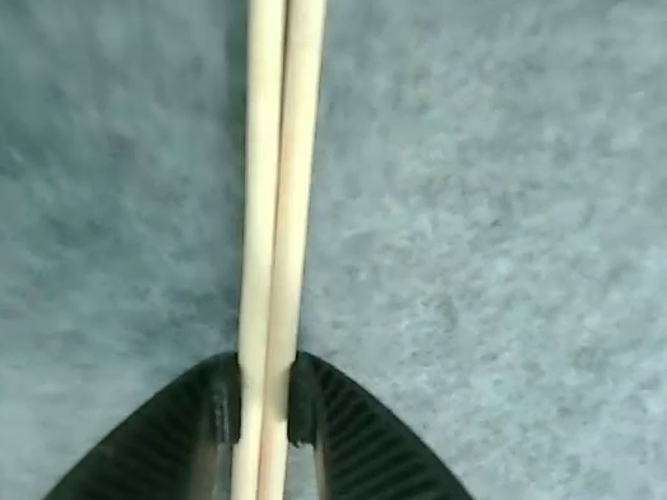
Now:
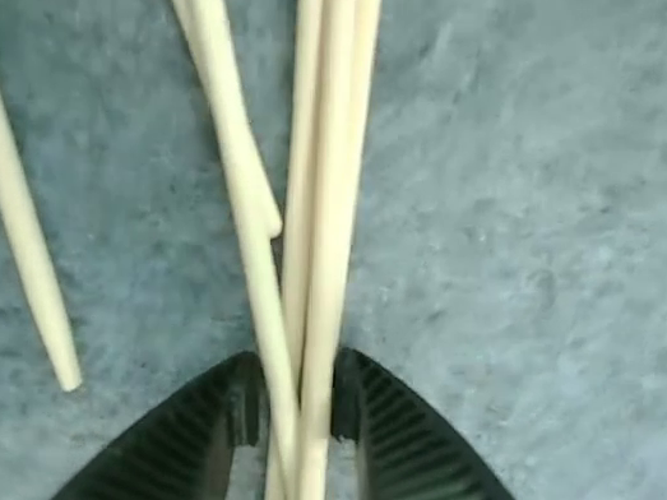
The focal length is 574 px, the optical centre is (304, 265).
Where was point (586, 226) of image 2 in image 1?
[477, 243]
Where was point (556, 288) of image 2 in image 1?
[456, 309]
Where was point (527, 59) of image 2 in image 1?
[384, 86]
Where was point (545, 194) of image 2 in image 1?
[428, 219]
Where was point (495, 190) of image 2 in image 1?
[375, 224]
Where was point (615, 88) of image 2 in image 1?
[486, 98]
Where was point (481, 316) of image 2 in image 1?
[383, 348]
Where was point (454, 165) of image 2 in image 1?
[327, 207]
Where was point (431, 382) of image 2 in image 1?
hidden
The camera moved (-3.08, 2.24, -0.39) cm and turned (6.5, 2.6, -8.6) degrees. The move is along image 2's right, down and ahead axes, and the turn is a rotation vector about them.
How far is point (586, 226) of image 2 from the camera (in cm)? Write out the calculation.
Same point in image 1: (477, 243)
Lens distortion: small
Corrected for the turn = (477, 243) rotated by (-6.5, -2.6, 8.6) degrees = (446, 332)
Disparity in x = 446 - 586 = -140 px
Pixels from centre = 446 - 304 = 142 px
Depth = (focal length · move right - pixels from centre · move ahead) / disparity = (574 · (-3.08) - 142 · (-0.39)) / (-140) = (-1767.92 - (-55.38)) / (-140) = -1712.54 / (-140) = 12.2 cm
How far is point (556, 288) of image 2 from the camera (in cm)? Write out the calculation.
Same point in image 1: (456, 309)
Lens distortion: small
Corrected for the turn = (456, 309) rotated by (-6.5, -2.6, 8.6) degrees = (418, 395)
Disparity in x = 418 - 556 = -138 px
Pixels from centre = 418 - 304 = 114 px
Depth = (focal length · move right - pixels from centre · move ahead) / disparity = (574 · (-3.08) - 114 · (-0.39)) / (-138) = (-1767.92 - (-44.46)) / (-138) = -1723.46 / (-138) = 12.5 cm
